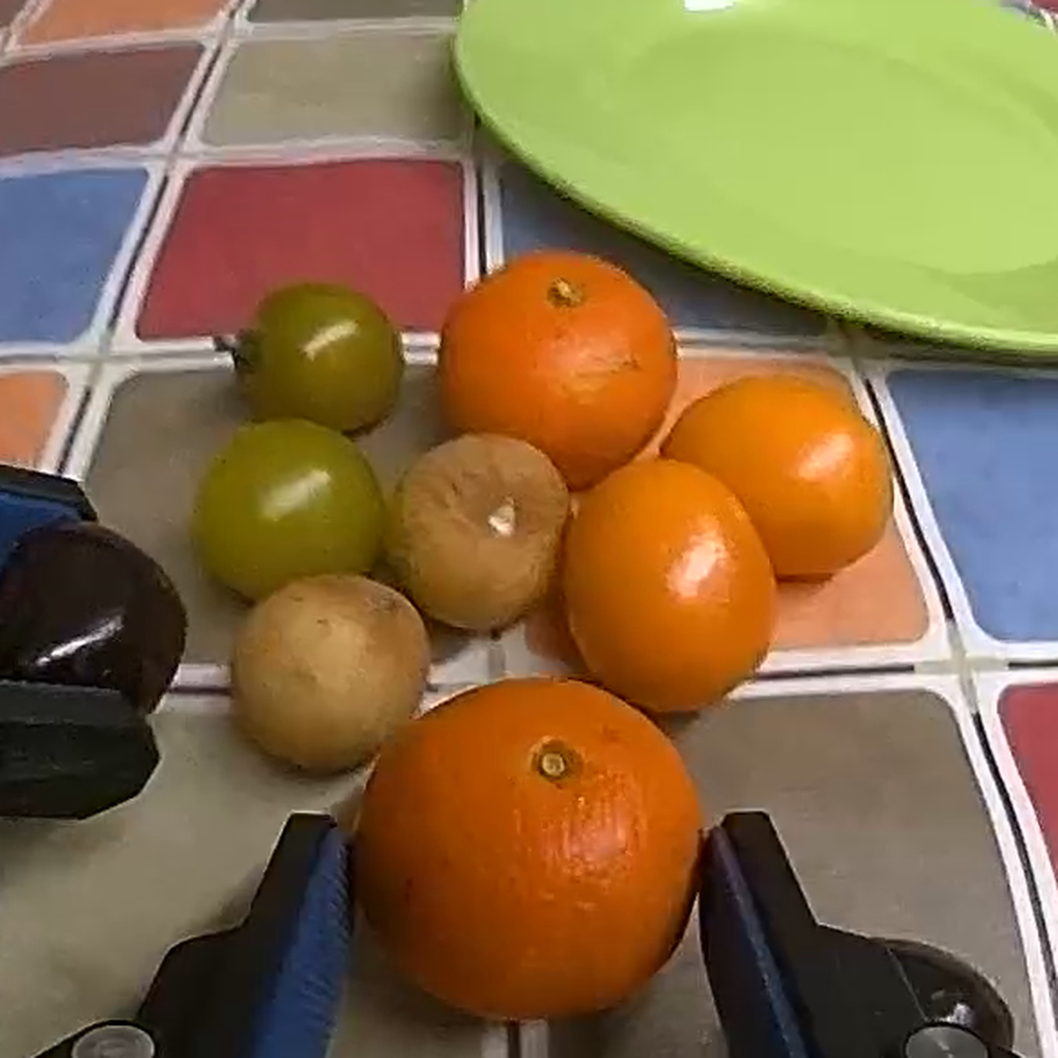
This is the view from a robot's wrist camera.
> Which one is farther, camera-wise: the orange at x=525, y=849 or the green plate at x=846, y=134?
green plate
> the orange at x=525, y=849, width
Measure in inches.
1.5
